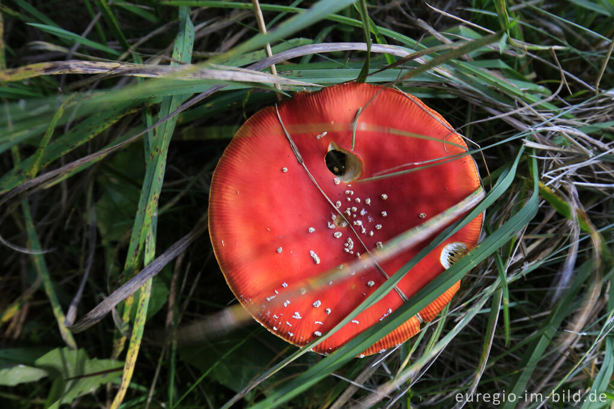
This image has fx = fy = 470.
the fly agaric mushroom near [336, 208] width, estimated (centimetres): 11.0
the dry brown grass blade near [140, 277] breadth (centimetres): 0.5
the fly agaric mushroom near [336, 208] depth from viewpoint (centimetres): 19.3
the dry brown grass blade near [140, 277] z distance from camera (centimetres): 21.0
